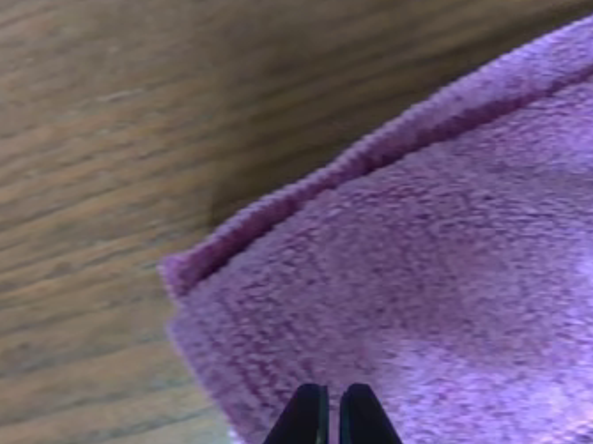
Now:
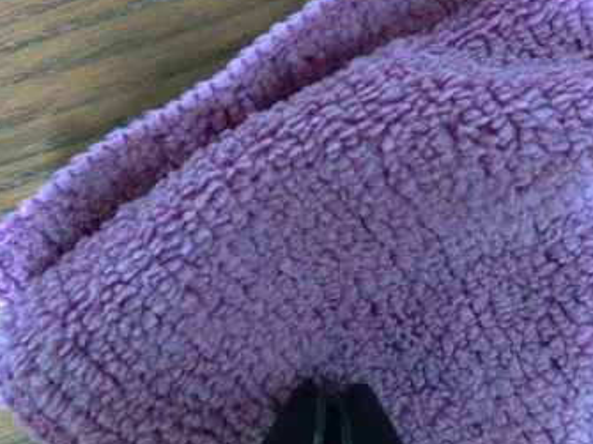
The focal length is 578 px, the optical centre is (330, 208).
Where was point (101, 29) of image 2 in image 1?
[204, 142]
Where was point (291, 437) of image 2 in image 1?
on the gripper
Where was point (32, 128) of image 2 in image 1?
[157, 208]
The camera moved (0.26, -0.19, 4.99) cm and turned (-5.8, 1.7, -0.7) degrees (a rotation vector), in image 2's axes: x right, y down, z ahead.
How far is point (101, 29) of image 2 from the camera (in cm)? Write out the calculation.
Match in image 1: (204, 142)
Lens distortion: small
Corrected for the turn = (204, 142) rotated by (5.8, -1.7, 0.7) degrees = (185, 79)
Shift in x = 185 − 101 = 84 px
Pixels from centre = 185 − 330 = -145 px
Depth = (focal length × move right − pixels from centre × move ahead) ÷ shift = (578 × 0.26 − (-145) × 4.99) ÷ 84 = (150.28 − (-723.55)) ÷ 84 = 873.83 ÷ 84 = 10.4 cm
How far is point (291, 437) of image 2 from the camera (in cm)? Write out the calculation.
Match in image 1: it moves with the camera, so can't triangulate
Depth by eye ≈ 7.2 cm
